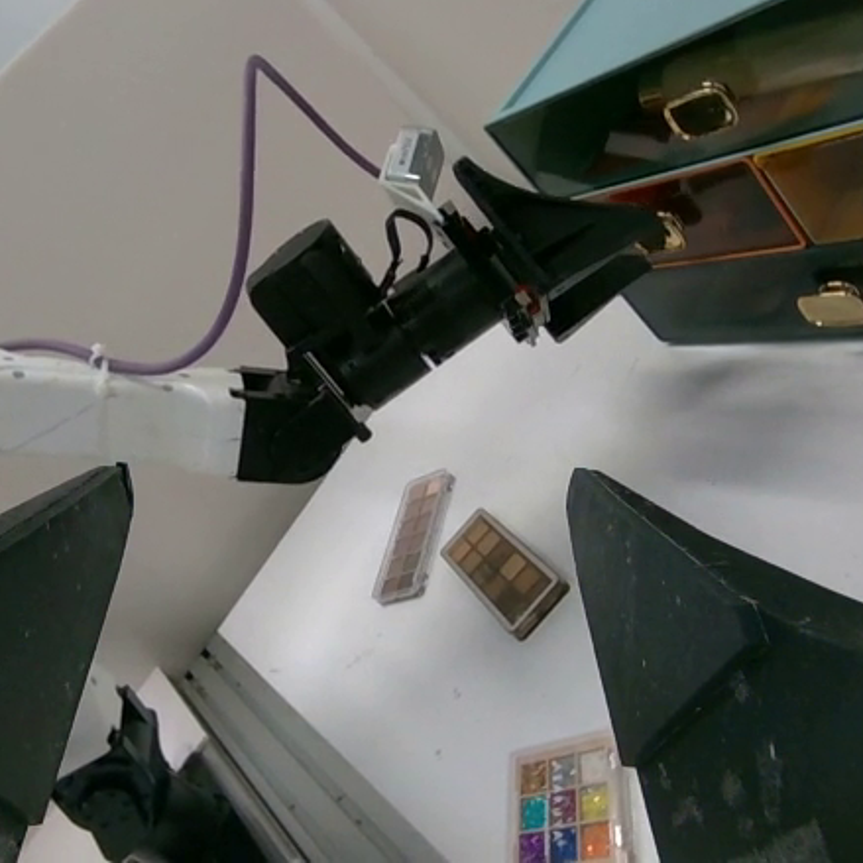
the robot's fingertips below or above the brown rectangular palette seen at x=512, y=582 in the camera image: above
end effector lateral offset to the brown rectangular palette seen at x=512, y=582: 0.10 m right
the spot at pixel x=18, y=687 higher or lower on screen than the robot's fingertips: lower
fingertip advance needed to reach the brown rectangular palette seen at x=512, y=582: 0.17 m
